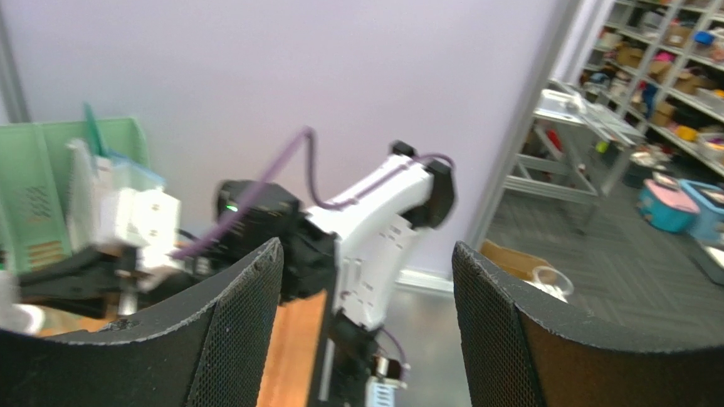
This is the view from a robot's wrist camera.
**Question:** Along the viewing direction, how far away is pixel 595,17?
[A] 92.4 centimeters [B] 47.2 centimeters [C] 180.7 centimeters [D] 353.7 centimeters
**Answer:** D

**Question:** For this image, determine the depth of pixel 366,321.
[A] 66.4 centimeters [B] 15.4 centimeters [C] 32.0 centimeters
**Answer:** A

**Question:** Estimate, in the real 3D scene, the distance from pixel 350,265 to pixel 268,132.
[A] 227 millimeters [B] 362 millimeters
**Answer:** B

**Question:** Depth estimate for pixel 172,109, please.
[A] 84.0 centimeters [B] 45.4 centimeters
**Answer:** A

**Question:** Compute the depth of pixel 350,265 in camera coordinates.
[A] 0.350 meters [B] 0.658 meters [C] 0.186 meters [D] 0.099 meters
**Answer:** B

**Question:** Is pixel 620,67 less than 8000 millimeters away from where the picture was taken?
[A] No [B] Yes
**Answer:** B

